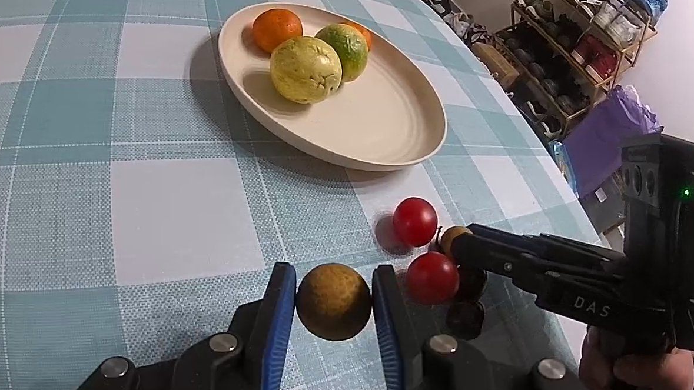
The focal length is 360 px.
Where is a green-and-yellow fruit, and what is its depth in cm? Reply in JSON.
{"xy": [305, 65], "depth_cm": 23.8}
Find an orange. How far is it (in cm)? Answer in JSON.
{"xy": [276, 25], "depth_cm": 27.9}
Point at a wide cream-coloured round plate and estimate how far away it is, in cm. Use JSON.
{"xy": [384, 120], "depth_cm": 31.3}
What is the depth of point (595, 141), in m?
1.328
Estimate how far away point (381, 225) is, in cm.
24.3
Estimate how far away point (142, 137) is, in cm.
20.2
